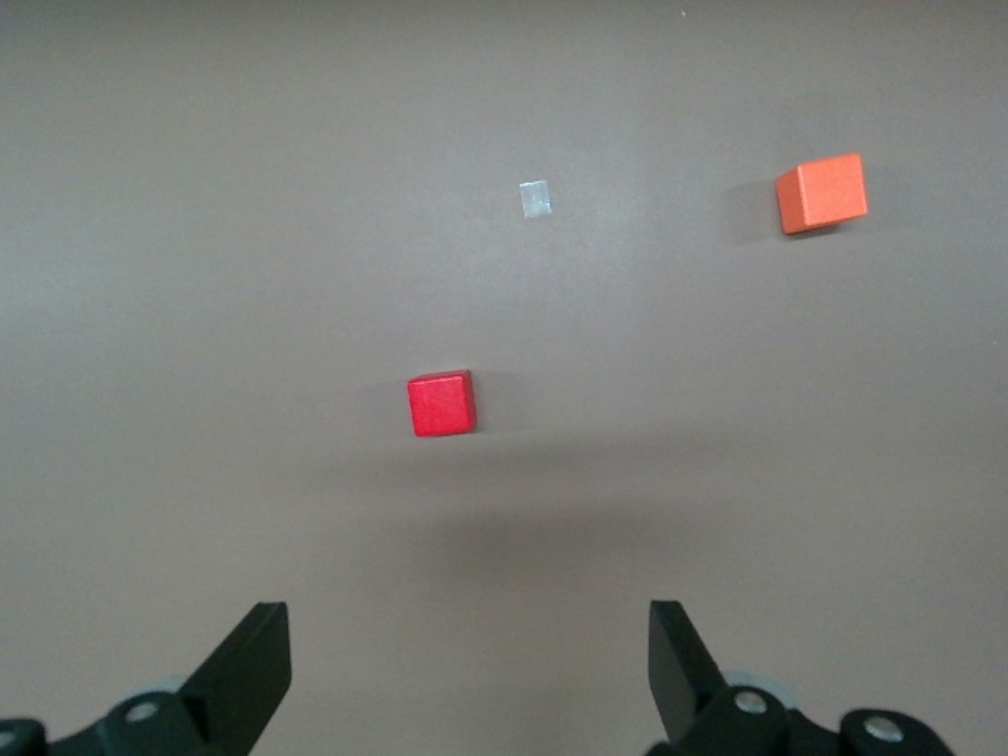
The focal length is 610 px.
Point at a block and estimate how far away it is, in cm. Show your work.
Location: (821, 192)
Opposite edges: (815, 162), (828, 225)
Apparent size = sqrt((828 - 815)^2 + (225 - 162)^2) = 64 px
Actual size ≈ 5.2 cm
Depth = focal length * actual size / apparent size = 610 * 5.2 / 64 = 49.6 cm
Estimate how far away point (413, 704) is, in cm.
59.5
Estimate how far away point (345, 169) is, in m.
0.551
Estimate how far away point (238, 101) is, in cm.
55.1
